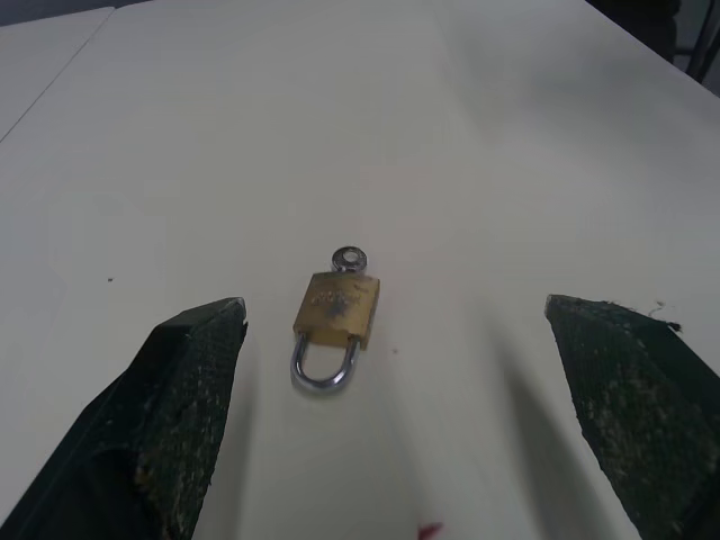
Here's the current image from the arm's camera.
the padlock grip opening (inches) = 0.9
